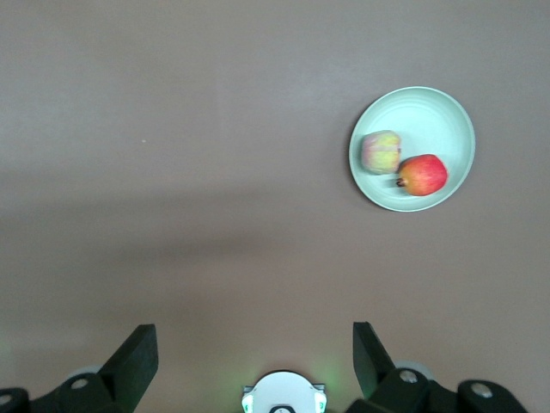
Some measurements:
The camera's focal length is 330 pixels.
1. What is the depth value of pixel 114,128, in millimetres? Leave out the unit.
625
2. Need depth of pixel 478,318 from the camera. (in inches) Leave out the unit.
27.7
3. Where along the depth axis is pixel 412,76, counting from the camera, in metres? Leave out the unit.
0.597
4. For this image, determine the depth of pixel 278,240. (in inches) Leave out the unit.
26.4
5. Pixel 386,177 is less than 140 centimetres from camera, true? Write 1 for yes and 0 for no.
1
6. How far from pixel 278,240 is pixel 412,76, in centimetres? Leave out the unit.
39.5
